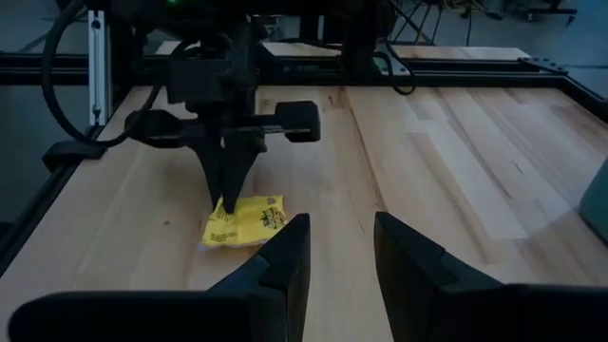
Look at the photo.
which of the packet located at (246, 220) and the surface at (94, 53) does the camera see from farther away surface at (94, 53)
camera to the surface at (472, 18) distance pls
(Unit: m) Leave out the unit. 3.609
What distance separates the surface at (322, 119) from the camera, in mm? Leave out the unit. 436
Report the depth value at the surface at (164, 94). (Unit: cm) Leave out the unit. 46.7
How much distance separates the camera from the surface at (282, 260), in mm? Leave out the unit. 70
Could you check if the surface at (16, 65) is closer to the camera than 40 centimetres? nope
